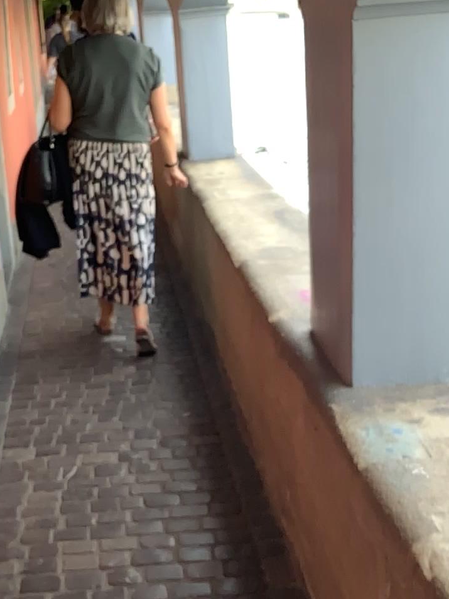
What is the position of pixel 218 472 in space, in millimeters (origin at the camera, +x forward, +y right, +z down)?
(3343, -18, 575)

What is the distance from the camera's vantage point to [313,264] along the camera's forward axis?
2363 mm

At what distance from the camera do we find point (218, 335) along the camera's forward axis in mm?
4245

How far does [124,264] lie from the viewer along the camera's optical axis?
15.1 feet

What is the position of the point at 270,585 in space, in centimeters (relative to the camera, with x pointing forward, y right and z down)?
(265, 12, 76)

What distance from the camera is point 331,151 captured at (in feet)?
7.33

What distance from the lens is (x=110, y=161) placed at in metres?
4.51

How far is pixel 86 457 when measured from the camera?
3.45 meters

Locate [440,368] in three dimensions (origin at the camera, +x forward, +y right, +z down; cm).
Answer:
(240, 51, 16)

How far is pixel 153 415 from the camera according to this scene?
12.6 ft

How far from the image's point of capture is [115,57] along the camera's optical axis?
4.46 meters

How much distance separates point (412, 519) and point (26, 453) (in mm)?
2017

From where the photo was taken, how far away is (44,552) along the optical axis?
9.28 ft
